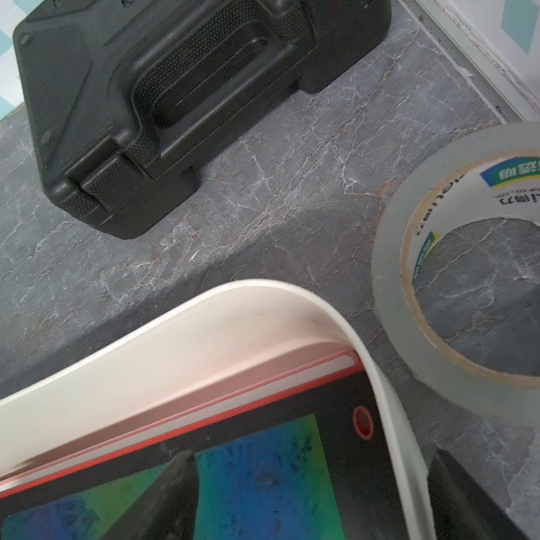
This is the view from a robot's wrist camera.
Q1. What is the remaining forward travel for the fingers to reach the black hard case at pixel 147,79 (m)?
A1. 0.172 metres

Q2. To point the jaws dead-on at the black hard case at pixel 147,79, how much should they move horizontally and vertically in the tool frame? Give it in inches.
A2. left 4.1 inches, then up 4.1 inches

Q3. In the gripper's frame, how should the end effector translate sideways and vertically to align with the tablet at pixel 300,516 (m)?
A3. left 0.007 metres, then down 0.057 metres

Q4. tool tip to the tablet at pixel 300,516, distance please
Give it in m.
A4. 0.063 metres

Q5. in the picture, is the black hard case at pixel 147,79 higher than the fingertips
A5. yes

